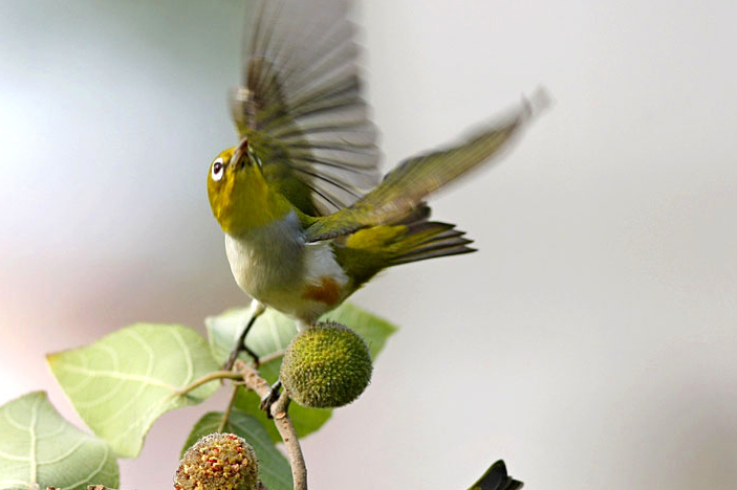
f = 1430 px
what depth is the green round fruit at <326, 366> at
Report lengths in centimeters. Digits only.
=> 46.6
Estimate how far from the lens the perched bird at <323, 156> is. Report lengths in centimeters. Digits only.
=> 46.5
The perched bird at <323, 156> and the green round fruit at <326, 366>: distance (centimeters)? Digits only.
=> 6.8
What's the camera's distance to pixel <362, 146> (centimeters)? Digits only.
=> 45.9
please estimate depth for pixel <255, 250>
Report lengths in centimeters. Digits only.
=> 47.2
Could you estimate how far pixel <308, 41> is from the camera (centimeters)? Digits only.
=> 44.2
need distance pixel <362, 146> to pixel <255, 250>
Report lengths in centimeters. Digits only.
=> 4.9
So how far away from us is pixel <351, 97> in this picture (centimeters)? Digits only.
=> 45.1
